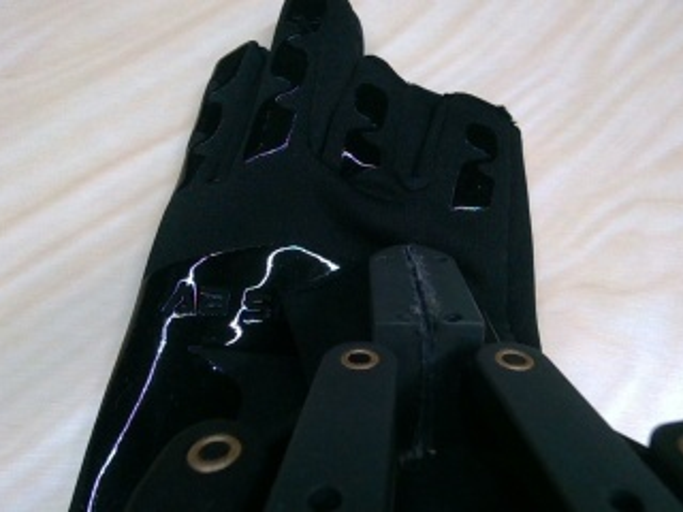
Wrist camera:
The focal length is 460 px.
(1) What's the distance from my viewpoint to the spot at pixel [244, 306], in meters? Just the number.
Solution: 0.095
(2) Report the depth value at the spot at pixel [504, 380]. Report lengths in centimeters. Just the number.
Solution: 6.6
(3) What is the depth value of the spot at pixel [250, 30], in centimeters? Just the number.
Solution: 16.3
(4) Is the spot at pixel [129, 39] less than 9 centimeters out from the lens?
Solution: no
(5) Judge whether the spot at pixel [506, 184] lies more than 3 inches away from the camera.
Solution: yes
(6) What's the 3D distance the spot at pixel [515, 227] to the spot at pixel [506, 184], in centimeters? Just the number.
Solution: 1.3
